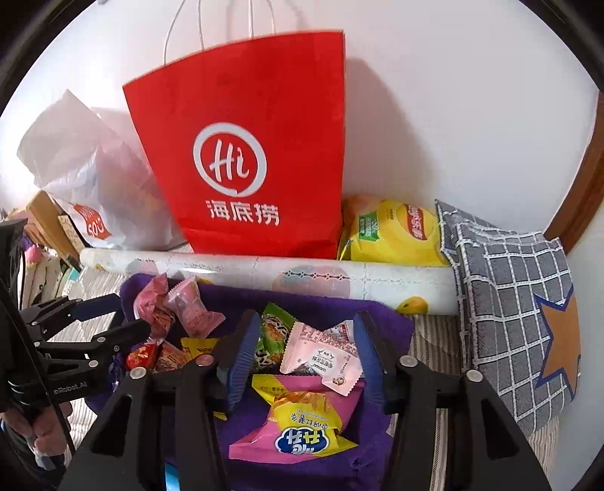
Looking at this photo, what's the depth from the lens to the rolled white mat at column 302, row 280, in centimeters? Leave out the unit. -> 24.9
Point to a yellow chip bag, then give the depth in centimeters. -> column 393, row 234, 28.4 cm
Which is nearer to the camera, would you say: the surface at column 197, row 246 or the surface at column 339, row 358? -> surface at column 339, row 358
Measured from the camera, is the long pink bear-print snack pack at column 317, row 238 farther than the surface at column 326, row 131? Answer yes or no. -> Can't see any long pink bear-print snack pack
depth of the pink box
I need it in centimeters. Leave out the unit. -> Not in frame
